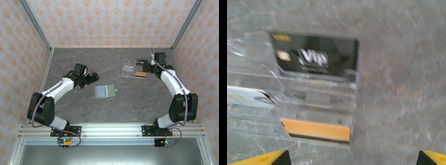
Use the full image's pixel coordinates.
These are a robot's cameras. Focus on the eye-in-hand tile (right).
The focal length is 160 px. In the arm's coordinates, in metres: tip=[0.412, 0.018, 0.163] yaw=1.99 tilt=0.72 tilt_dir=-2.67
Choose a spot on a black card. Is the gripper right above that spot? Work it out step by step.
Black card: at (316, 55)
Going straight down, the gripper lands at: (357, 147)
Offset right in the image ~ -0.040 m
Offset up in the image ~ 0.093 m
Image right, in the arm's axes = (cos(yaw), sin(yaw)) = (cos(1.99), sin(1.99)) = (-0.407, 0.913)
Image up, in the arm's axes = (-sin(yaw), cos(yaw)) = (-0.913, -0.407)
Move = offset right * image right + offset up * image up = -0.040 * (-0.407, 0.913) + 0.093 * (-0.913, -0.407) = (-0.069, -0.074) m
Target = tip + move = (0.412, 0.018) + (-0.069, -0.074) = (0.343, -0.056) m
Distance to move = sqrt((-0.069)**2 + (-0.074)**2) = 0.101 m
Lined up (within 0.02 m)? 0.101 >= 0.02, so no
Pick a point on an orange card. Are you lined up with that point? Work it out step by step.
Orange card: at (316, 132)
Going straight down, the gripper lands at: (357, 147)
Offset right in the image ~ -0.054 m
Offset up in the image ~ 0.020 m
Image right, in the arm's axes = (cos(yaw), sin(yaw)) = (cos(1.99), sin(1.99)) = (-0.407, 0.913)
Image up, in the arm's axes = (-sin(yaw), cos(yaw)) = (-0.913, -0.407)
Move = offset right * image right + offset up * image up = -0.054 * (-0.407, 0.913) + 0.020 * (-0.913, -0.407) = (0.004, -0.057) m
Target = tip + move = (0.412, 0.018) + (0.004, -0.057) = (0.416, -0.039) m
Distance to move = sqrt(0.004**2 + (-0.057)**2) = 0.057 m
Lined up (within 0.02 m)? 0.057 >= 0.02, so no
